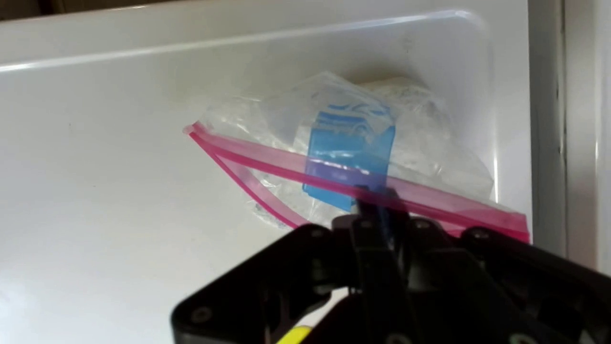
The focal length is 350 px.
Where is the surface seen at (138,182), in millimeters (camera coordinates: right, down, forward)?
(-159, 9, 328)

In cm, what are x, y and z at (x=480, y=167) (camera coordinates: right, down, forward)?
(17.0, -0.6, 34.5)

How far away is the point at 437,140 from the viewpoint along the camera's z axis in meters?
0.34

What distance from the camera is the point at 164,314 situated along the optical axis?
0.35 m

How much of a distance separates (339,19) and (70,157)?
273 millimetres

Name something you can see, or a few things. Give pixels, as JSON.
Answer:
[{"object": "squarish blue plastic scoop", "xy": [346, 141]}]

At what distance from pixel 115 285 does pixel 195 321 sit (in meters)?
0.32

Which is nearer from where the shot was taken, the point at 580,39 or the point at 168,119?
the point at 168,119

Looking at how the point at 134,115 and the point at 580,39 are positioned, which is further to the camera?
the point at 580,39

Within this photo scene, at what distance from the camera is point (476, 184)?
348 millimetres

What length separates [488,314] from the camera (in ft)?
0.25

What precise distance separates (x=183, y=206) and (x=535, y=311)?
0.983 ft

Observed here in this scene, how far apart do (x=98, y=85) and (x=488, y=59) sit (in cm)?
35.4

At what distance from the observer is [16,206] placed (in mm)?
320

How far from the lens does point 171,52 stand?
1.011ft

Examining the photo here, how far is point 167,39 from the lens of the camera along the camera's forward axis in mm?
304

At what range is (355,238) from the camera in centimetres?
11.8
